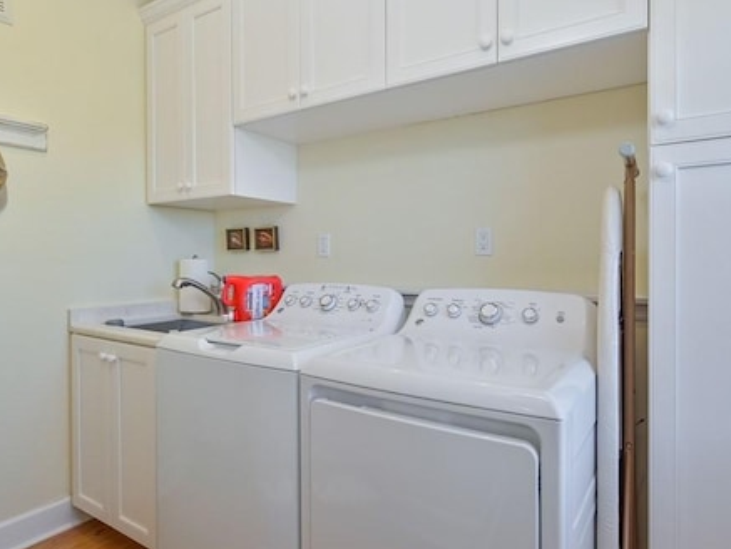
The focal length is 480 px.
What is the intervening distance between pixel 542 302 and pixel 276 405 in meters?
0.84

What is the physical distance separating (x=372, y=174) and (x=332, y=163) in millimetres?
237

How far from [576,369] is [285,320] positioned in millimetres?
1150

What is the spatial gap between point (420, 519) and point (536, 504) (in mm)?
255

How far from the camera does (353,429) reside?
114 centimetres

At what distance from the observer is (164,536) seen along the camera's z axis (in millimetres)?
1614

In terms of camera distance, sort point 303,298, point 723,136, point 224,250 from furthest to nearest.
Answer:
1. point 224,250
2. point 303,298
3. point 723,136

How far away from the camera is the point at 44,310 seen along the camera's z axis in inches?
80.8

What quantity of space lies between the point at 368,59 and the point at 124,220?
4.76 ft

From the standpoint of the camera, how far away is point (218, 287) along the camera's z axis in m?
2.55

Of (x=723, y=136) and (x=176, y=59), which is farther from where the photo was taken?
(x=176, y=59)

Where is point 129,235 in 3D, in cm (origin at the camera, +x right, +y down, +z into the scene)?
(-115, -20, 233)

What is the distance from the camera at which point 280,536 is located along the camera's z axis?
130 cm

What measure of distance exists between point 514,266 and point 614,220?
59cm

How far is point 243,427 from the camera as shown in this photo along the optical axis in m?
1.35

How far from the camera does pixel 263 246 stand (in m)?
2.42

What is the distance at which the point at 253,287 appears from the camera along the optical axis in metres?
2.12

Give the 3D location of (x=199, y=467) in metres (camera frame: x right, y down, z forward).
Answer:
(-0.50, 0.58, 1.46)

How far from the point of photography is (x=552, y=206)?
1665mm

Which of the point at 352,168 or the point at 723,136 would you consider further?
the point at 352,168

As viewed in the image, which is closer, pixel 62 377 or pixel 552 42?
pixel 552 42

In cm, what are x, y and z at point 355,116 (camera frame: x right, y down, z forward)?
(-4, -63, 188)

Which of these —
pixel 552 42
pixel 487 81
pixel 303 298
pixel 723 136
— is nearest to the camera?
pixel 723 136
